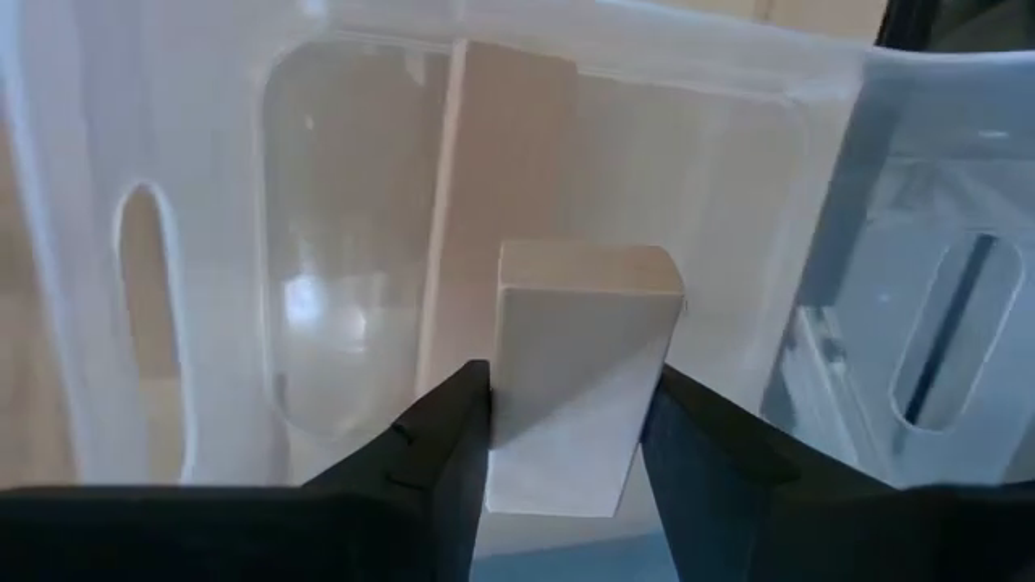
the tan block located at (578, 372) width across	2.9 centimeters
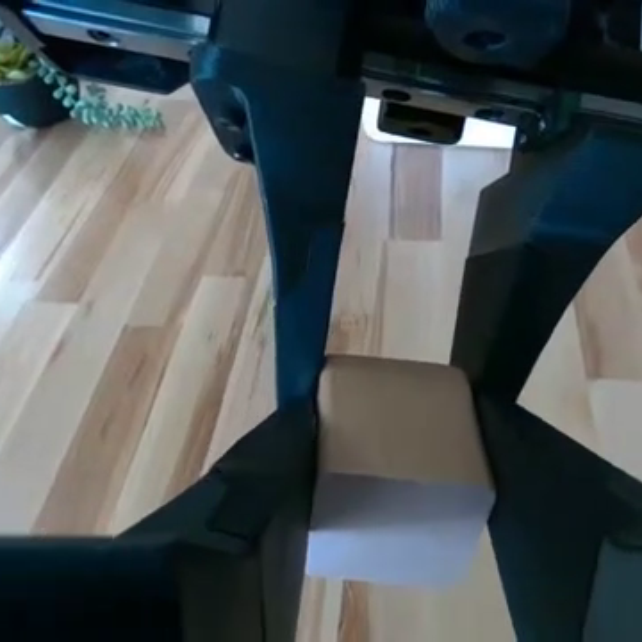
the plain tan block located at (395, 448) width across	2.7 centimeters
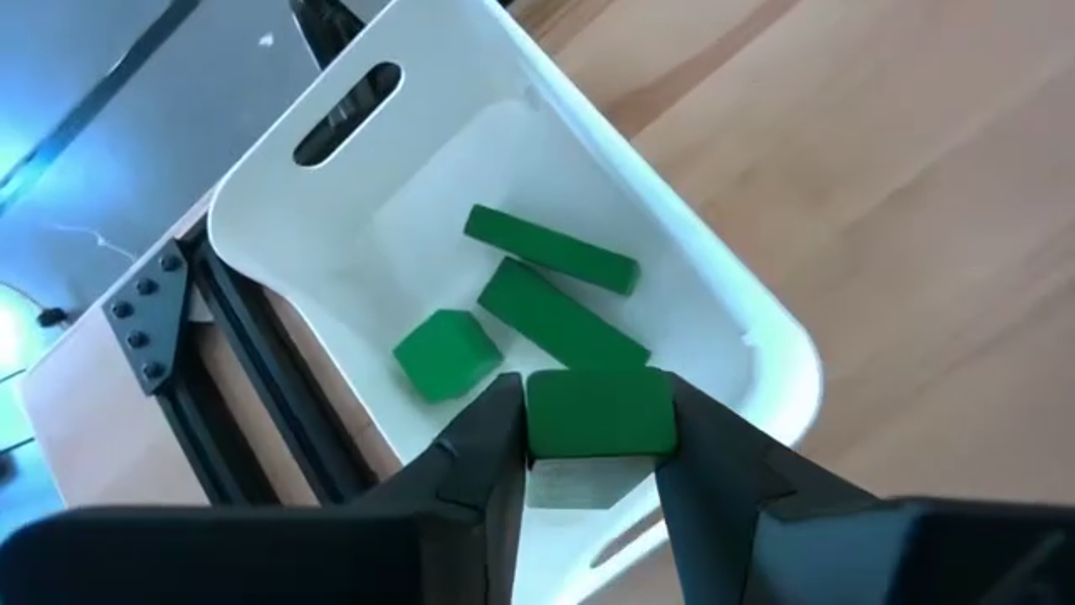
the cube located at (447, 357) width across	3.8 centimeters
